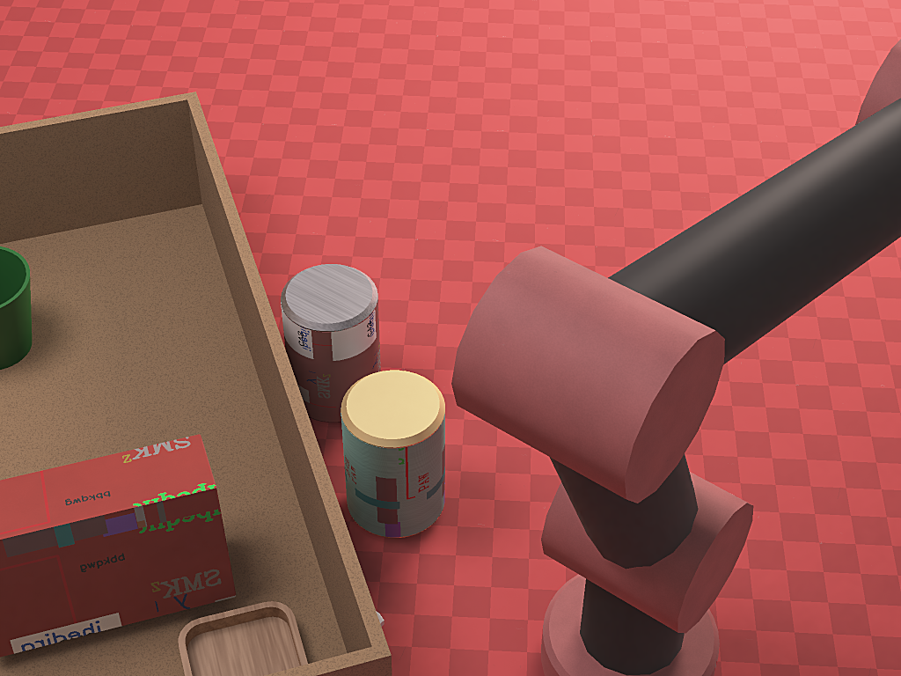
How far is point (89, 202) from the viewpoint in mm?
1354

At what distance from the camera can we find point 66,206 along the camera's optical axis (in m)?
1.35

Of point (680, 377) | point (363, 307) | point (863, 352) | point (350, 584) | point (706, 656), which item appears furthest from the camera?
point (863, 352)

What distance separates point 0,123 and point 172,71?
0.18m

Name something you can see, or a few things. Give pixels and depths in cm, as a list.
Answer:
- can (394,452): 105.8 cm

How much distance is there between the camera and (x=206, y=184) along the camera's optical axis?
131.4cm

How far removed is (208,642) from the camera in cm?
105.9

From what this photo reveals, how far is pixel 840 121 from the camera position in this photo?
58.83 inches

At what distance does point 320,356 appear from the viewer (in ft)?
3.79

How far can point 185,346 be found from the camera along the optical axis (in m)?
1.27

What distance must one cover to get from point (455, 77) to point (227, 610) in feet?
2.20

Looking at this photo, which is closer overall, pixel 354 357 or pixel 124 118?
pixel 354 357

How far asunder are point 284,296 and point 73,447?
207mm

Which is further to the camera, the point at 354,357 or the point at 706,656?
the point at 354,357

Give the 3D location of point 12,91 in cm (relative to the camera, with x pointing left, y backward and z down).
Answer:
(43.7, -152.1, -24.5)

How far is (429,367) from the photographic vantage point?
4.118 ft

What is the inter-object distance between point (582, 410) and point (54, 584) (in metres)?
0.48

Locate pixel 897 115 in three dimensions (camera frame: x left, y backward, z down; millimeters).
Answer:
(-263, -895, -131)
